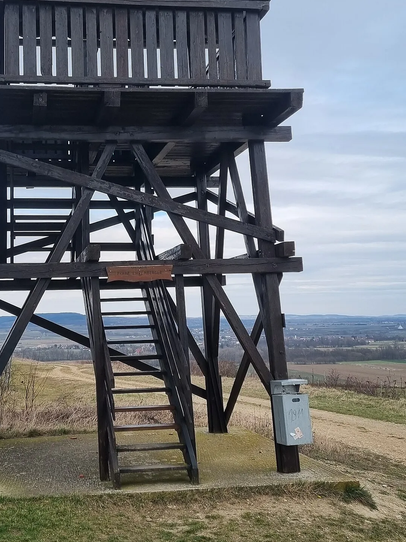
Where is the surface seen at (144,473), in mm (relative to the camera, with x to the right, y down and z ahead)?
(-744, 2505, 8371)

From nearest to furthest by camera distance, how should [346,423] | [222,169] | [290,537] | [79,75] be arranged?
[290,537], [79,75], [222,169], [346,423]

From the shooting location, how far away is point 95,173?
8.92 metres

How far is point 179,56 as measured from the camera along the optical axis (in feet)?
29.7

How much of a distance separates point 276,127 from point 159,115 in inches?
67.9

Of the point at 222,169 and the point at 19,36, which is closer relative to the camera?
the point at 19,36

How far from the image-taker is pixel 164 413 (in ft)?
58.0

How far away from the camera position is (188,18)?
925 cm

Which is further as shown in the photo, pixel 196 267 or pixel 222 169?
pixel 222 169

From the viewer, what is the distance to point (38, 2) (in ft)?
28.3

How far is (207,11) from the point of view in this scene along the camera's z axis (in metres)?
9.29

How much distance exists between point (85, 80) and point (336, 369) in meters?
59.8

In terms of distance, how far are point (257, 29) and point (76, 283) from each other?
16.2 feet

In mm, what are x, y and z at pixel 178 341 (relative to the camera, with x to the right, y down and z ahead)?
(-349, 944, 9076)

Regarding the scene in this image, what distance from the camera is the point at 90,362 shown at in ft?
229

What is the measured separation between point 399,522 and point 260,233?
395 centimetres

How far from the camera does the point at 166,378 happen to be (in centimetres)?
904

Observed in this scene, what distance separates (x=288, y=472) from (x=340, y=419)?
590 inches

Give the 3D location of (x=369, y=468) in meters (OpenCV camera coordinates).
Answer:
(2.56, 3.07, 10.90)

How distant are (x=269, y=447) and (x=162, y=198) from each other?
442cm

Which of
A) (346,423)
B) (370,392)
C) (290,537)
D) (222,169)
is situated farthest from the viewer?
(370,392)

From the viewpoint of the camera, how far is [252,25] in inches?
370

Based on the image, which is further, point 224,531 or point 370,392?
point 370,392
